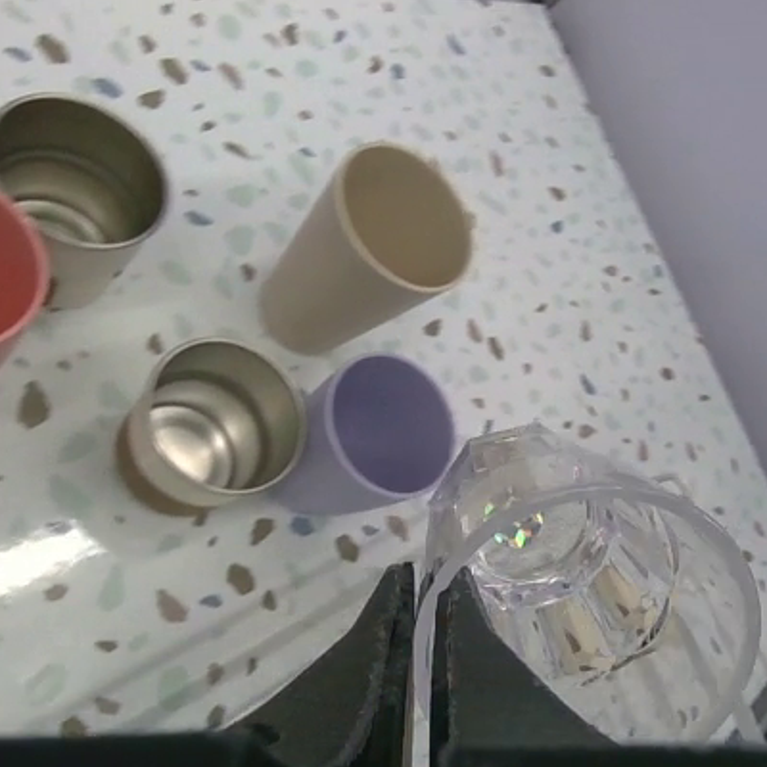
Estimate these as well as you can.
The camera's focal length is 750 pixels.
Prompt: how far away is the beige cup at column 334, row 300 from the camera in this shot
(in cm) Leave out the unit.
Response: 41.1

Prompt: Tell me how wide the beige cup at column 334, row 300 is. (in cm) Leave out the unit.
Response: 7.7

